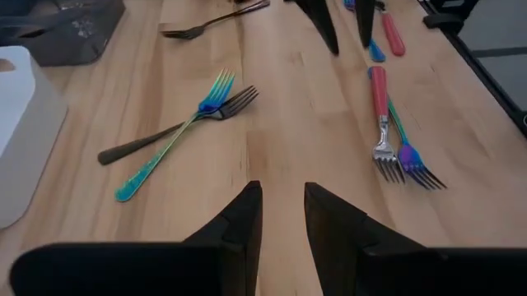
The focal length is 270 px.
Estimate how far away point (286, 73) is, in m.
0.385
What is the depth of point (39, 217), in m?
0.273
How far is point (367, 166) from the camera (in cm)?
30.0
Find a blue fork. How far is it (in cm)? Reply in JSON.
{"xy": [377, 57], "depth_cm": 39.8}
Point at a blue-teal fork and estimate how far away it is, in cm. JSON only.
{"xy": [209, 106], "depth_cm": 34.1}
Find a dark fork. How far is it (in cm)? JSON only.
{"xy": [233, 106], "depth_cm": 34.6}
